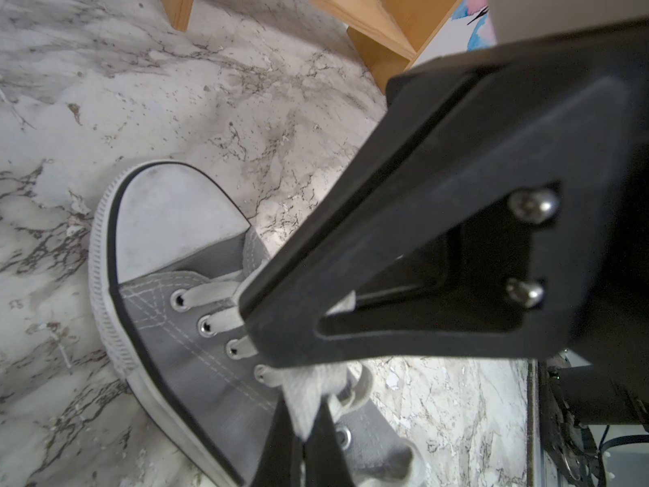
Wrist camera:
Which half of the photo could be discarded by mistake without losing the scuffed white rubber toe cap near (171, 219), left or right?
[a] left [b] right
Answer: b
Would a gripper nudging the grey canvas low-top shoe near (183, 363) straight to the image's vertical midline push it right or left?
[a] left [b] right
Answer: b
